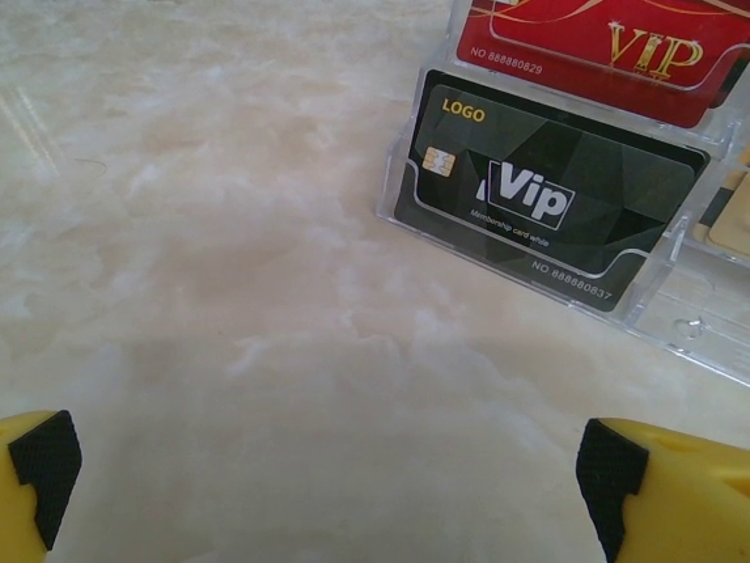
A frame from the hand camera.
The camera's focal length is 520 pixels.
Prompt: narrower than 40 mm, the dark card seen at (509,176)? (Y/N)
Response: N.

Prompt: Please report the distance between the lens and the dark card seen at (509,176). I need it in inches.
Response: 6.8 in from the camera.

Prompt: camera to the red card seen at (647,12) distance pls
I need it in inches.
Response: Roughly 6.2 in.

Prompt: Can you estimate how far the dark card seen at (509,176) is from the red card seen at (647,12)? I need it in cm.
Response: They're about 6.3 cm apart.

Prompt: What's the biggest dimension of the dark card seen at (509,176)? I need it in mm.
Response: I make the dark card seen at (509,176) about 85 mm.

